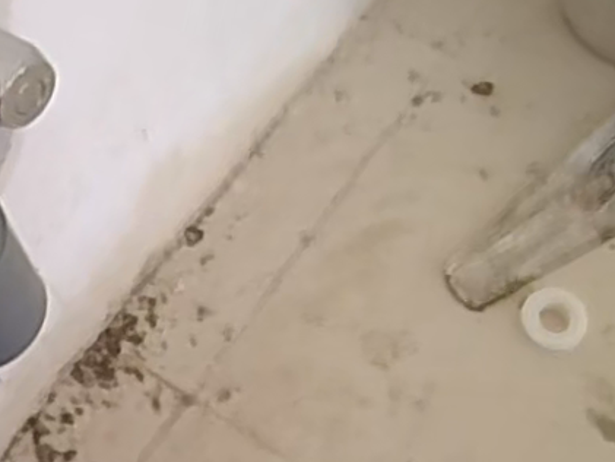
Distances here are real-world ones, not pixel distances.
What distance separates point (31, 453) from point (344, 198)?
31.5 cm

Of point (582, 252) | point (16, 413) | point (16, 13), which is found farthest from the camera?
point (582, 252)

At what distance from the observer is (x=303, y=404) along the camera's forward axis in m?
0.711

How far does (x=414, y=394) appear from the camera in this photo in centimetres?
70.9

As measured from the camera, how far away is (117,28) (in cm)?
55.2

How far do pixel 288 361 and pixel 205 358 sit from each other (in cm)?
6.4

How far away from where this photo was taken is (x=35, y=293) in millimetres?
398

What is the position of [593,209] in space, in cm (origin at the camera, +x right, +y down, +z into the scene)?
(23.6, -1.7, 76.5)

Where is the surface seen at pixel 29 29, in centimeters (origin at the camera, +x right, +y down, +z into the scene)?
(-13.9, -10.1, 48.1)

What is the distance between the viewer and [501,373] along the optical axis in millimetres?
707

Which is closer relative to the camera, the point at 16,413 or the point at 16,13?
the point at 16,13

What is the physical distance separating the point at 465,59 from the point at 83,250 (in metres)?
0.399

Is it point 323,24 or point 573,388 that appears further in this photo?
point 323,24

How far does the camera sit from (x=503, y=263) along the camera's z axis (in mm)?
752

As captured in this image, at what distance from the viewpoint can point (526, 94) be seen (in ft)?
2.729

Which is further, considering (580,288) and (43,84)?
(580,288)

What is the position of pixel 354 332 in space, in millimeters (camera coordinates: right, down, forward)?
(37, 80, 736)

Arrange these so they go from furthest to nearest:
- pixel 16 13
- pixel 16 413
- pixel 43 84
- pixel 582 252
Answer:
1. pixel 582 252
2. pixel 16 413
3. pixel 16 13
4. pixel 43 84

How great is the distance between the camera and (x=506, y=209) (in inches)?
30.48

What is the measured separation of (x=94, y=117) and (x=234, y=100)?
0.575 feet

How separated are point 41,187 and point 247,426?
250 millimetres

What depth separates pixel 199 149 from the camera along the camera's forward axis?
72.9cm

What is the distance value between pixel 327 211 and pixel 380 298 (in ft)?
0.290
